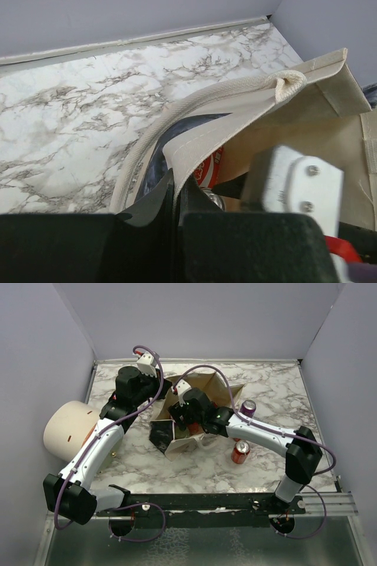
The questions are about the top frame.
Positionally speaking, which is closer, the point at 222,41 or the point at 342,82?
the point at 342,82

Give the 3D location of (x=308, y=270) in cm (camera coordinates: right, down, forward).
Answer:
(1.5, 1.6, 2.8)

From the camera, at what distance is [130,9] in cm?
52.4

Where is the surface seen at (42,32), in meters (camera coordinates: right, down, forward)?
(-0.294, -0.221, 0.468)

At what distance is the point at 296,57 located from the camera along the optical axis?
0.74 meters

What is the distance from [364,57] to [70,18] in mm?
746

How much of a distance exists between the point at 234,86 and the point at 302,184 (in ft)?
0.26

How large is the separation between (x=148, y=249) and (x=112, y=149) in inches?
16.54

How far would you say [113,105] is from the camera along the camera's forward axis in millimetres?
490

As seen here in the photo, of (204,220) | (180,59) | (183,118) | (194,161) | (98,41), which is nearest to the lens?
(204,220)

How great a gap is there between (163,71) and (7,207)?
40.8cm

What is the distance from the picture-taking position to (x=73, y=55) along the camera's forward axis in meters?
0.52

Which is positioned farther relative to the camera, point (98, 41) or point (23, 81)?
point (98, 41)

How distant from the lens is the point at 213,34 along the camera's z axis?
67.7 centimetres

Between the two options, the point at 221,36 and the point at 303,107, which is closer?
the point at 303,107

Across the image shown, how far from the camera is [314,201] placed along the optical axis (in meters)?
0.11

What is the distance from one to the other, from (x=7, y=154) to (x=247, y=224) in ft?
1.58

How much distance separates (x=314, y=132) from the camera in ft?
0.85

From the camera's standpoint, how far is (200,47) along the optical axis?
638 mm

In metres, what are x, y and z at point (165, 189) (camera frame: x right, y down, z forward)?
(-0.010, 0.021, 0.102)

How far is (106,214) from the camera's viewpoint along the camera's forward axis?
33mm

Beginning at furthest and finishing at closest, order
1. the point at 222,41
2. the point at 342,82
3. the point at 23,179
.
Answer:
the point at 222,41 > the point at 23,179 > the point at 342,82

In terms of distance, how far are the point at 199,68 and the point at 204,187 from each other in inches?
13.25
